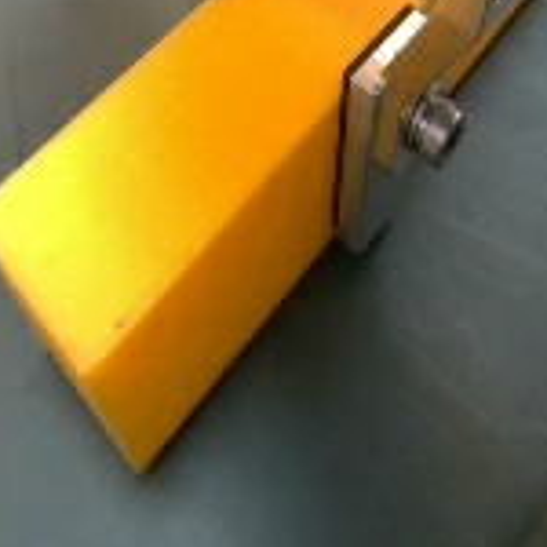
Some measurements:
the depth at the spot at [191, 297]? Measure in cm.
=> It's about 10.3 centimeters away.
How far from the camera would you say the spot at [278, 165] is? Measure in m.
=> Roughly 0.106 meters.
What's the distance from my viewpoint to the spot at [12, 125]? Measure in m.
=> That's 0.167 meters.
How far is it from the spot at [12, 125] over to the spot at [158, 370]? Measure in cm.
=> Looks like 9.5 centimeters.
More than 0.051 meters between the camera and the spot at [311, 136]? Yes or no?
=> Yes.
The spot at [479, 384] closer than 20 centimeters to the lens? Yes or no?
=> Yes.
